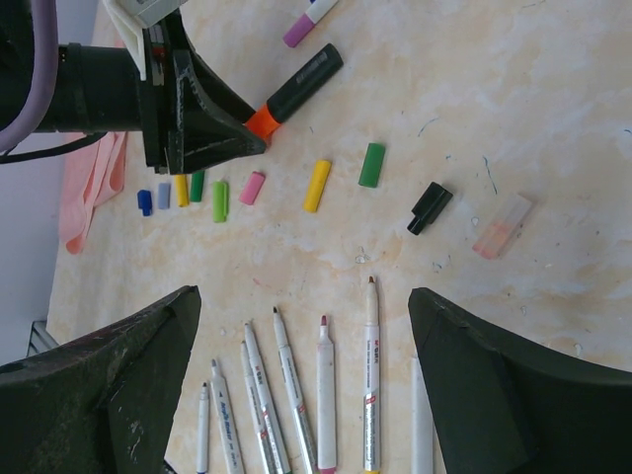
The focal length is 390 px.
Operator: How far do I shift left or right to line up with the orange cap at (x=260, y=123), in centimetres? Leave out the unit. Use signs: + is right.
Robot: -5
Operator: What's the approach-axis offset to the orange cap at (x=260, y=123) from the fingertips, in centimetres? Leave out the unit.
Robot: 22
Operator: What forward advance puts the fingertips level with the pink cap at (x=255, y=182), in centimetres? Leave out the unit.
Robot: 19
Operator: By how much, and which way, is the pink cap at (x=255, y=182) off to the side of the gripper, in centimetres? Leave out the unit. Positive means right.
Robot: -5
